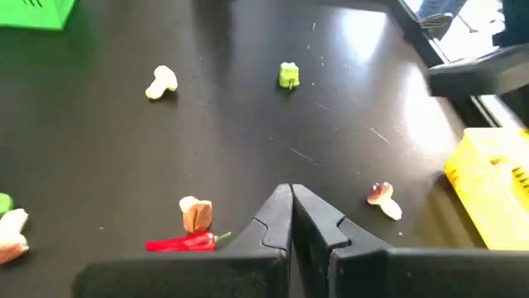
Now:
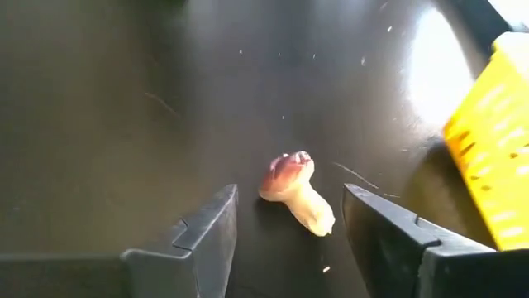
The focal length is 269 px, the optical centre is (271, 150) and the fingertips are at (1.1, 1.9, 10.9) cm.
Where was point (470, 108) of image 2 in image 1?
[455, 159]
